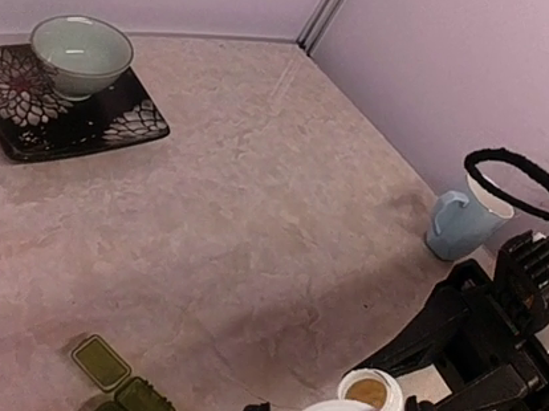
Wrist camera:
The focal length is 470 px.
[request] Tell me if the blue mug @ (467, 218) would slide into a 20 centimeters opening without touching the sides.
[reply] Yes
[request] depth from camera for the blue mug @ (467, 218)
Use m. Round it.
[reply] 0.58 meters
